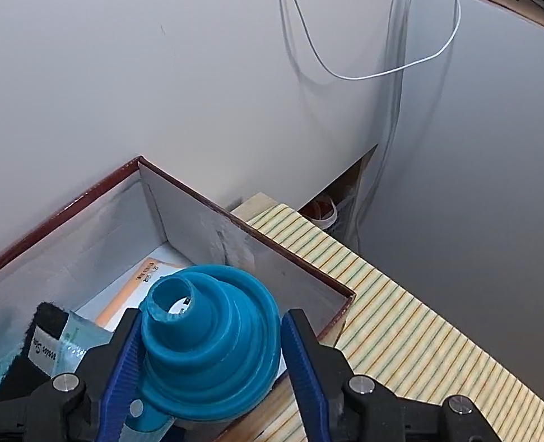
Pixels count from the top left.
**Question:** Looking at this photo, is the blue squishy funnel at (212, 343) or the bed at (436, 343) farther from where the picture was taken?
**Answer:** The bed.

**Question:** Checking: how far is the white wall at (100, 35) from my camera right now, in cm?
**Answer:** About 17.2cm.

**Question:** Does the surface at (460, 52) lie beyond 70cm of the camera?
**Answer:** No.

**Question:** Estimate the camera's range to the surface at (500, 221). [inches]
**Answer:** About 20.2in.

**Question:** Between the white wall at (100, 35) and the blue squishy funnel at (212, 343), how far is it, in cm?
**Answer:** About 19.0cm.

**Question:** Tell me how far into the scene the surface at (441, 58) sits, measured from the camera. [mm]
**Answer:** About 446mm.

